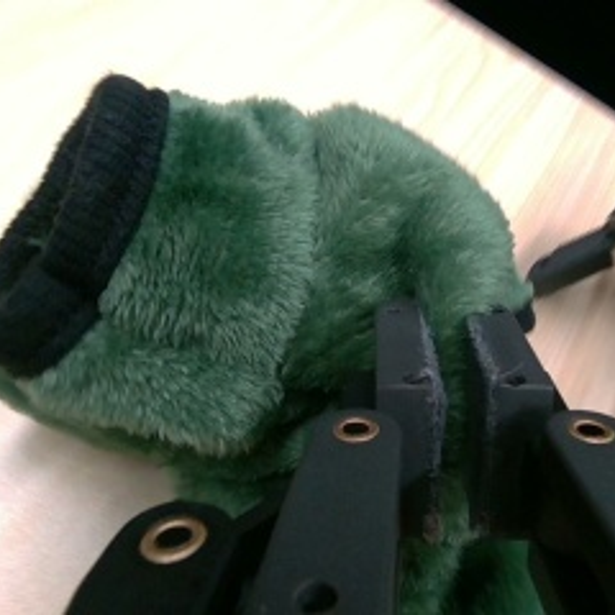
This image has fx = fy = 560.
Can you estimate how long the dark knit cuff is (cm)? Roughly is fine. Use a full sentence.
Lengthwise, the dark knit cuff comes in at around 5 cm.
What distance is the dark knit cuff from the camera at (cm)? Roughly is fine. Use a full sentence.
The dark knit cuff appears at a camera distance of 9 cm.
